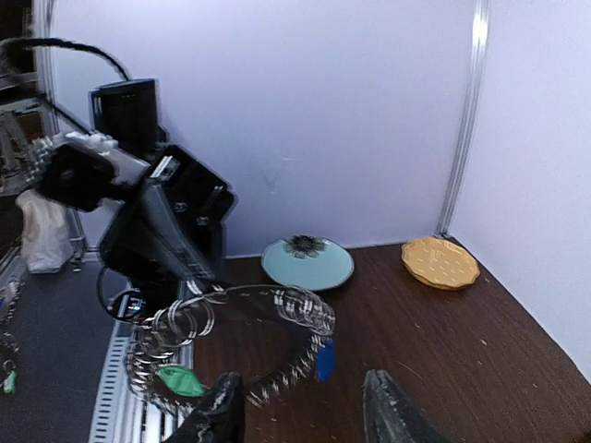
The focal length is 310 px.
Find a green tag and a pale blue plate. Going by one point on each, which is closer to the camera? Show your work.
Green tag: at (179, 378), depth ≈ 15.4 cm
Pale blue plate: at (312, 263), depth ≈ 69.9 cm
Depths: 15.4 < 69.9
Closer: green tag
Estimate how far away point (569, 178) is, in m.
0.463
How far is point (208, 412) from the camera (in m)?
0.067
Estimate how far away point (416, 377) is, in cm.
44.4
